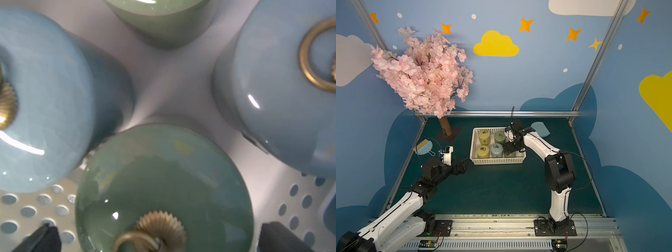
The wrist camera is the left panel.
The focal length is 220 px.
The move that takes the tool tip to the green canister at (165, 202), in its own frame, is 0 centimetres to the left, 2 centimetres up and 0 centimetres forward.
